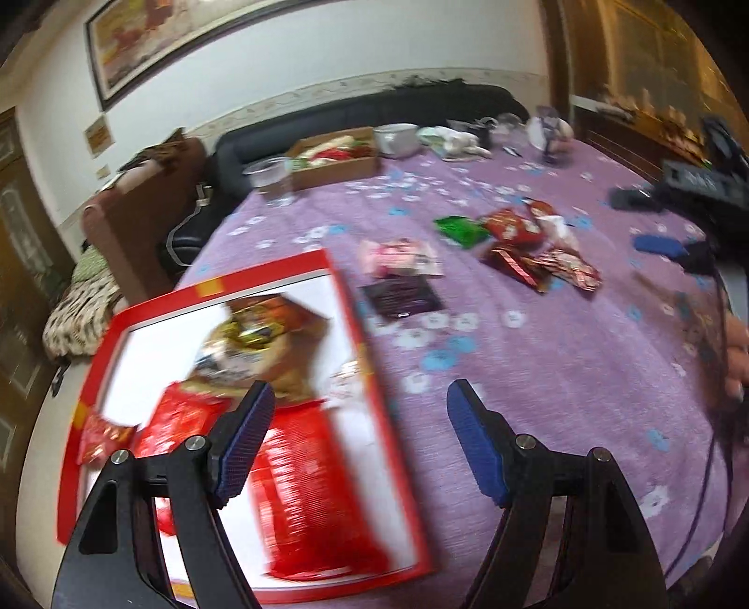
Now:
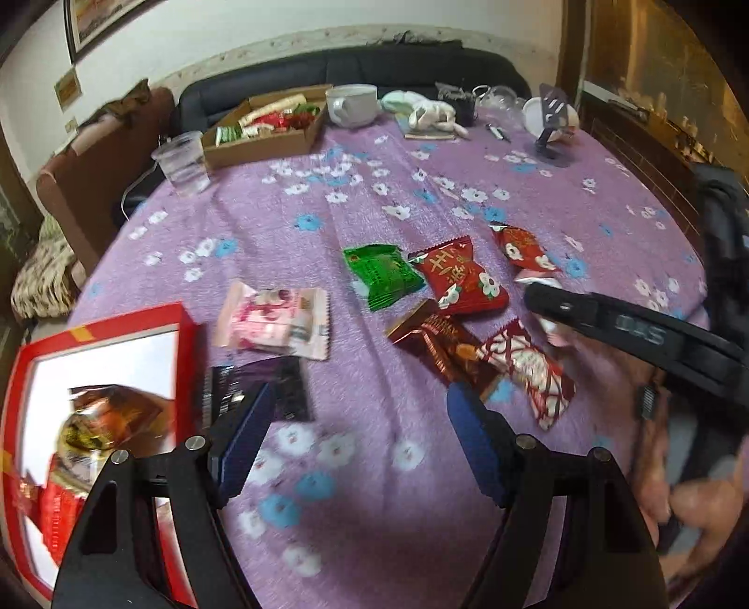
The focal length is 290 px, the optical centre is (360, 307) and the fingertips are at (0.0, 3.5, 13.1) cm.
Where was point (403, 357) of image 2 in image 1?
[490, 270]
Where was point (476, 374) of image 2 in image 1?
[537, 272]
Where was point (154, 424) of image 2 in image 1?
[314, 326]
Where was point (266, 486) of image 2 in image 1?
[426, 347]
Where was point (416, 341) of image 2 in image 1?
[497, 257]
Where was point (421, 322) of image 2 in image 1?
[496, 247]
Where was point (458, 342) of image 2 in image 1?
[521, 256]
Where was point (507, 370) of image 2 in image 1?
[555, 267]
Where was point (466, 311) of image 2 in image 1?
[520, 242]
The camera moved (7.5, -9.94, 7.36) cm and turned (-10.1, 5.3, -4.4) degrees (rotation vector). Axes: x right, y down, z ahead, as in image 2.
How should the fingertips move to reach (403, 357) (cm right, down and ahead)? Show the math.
Same point in image 1: (490, 270)
Lens distortion: small
With the camera's turn undone = (490, 270) rotated by (10.1, -5.3, 4.4) degrees = (467, 228)
Parallax in y = 228 − 357 = -129 px
Pixels from centre = 228 − 307 = -79 px
Depth = (focal length × move down − pixels from centre × move ahead) / parallax = (290 × (-9.94) − (-79) × 7.36) / (-129) = (-2882.6 − (-581.44)) / (-129) = -2301.16 / (-129) = 17.8 cm
Right of the camera = (x − centre x) × depth / focal length = (403 − 360) × 17.8 / 290 = 2.6 cm
Down from the camera = (y − centre y) × depth / focal length = (357 − 307) × 17.8 / 290 = 3.1 cm
From the fingertips = (right, down, depth) − fingertips = (2.6, 3.1, 17.8) − (0.0, 3.5, 13.1) = (2.6, -0.4, 4.7) cm
Is that point where the fingertips would close? no
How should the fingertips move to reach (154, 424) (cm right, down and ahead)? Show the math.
Same point in image 1: (314, 326)
Lens distortion: too large to triangulate
Estimated depth ≈ 13.6 cm
Right of the camera ≈ -12.8 cm
Down from the camera ≈ 7.3 cm
From the fingertips = (right, down, depth) − fingertips = (-12.8, 7.3, 13.6) − (0.0, 3.5, 13.1) = (-12.8, 3.8, 0.5) cm
Is that point where the fingertips would close? no
